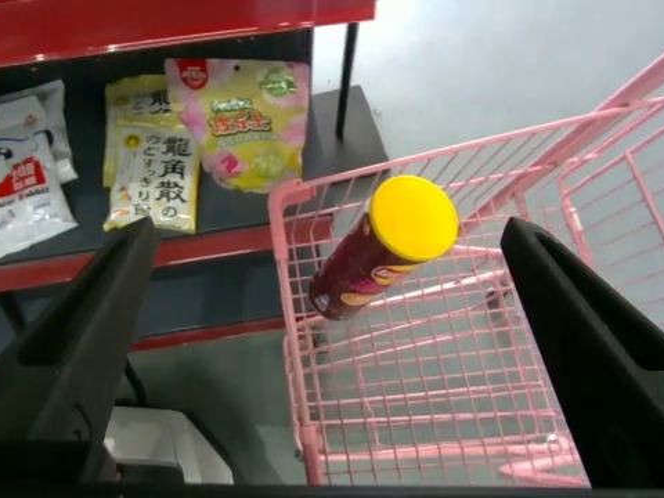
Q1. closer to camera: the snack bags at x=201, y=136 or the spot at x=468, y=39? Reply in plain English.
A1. The snack bags at x=201, y=136 sits closer.

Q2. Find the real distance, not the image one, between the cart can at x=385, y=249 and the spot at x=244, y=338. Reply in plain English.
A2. approx 0.837 m

